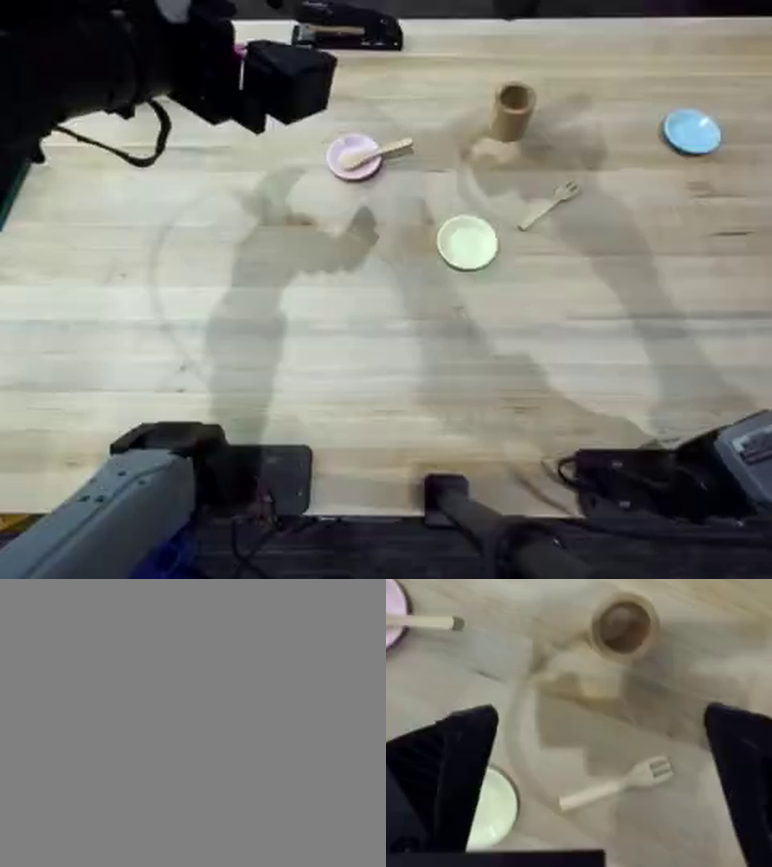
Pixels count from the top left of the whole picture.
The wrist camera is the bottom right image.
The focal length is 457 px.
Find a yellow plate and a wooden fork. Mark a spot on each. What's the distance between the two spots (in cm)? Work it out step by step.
Yellow plate: at (494, 810), depth: about 43.3 cm
Wooden fork: at (617, 787), depth: about 43.8 cm
Gap in the image plane: about 11.8 cm
Depth gap = 43.8 - 43.3 = 0.5 cm
Straight-line distance = sqrt(gap in the image plane^2 + depth gap^2) = sqrt(11.8^2 + 0.5^2) = 11.8 cm
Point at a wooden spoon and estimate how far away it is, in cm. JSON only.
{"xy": [402, 621], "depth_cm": 41.0}
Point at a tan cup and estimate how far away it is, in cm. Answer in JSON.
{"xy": [623, 625], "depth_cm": 39.9}
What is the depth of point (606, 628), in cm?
39.3
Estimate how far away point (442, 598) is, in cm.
42.8
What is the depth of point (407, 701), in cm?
43.0
